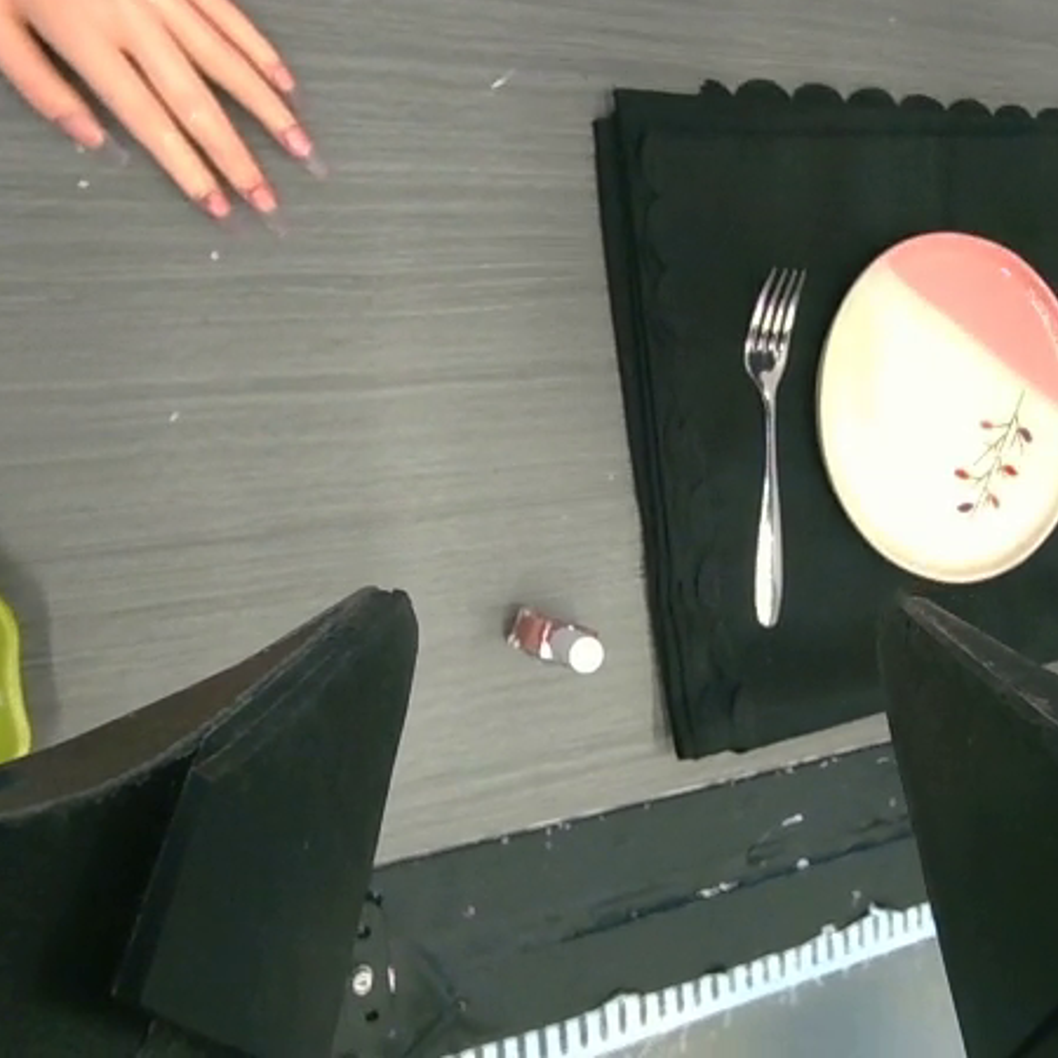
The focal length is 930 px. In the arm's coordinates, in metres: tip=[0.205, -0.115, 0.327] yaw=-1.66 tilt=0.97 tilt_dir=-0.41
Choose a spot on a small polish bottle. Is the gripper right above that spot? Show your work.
Small polish bottle: at (565, 645)
Spot straight below the gripper: (373, 551)
Error right in the image ≈ 0.075 m
Error up in the image ≈ -0.041 m
Image right, in the arm's axes = (cos(yaw), sin(yaw)) = (cos(-1.66), sin(-1.66)) = (-0.089, -0.996)
Image up, in the arm's axes = (-sin(yaw), cos(yaw)) = (0.996, -0.089)
Move = error right * image right + error up * image up = 0.075 * (-0.089, -0.996) + (-0.041) * (0.996, -0.089) = (-0.048, -0.071) m
Goal = tip + move = (0.205, -0.115) + (-0.048, -0.071) = (0.157, -0.186) m
Distance to move = sqrt((-0.048)^2 + (-0.071)^2) = 0.086 m
Lined up (within 0.02 m)? 0.086 >= 0.02, so no
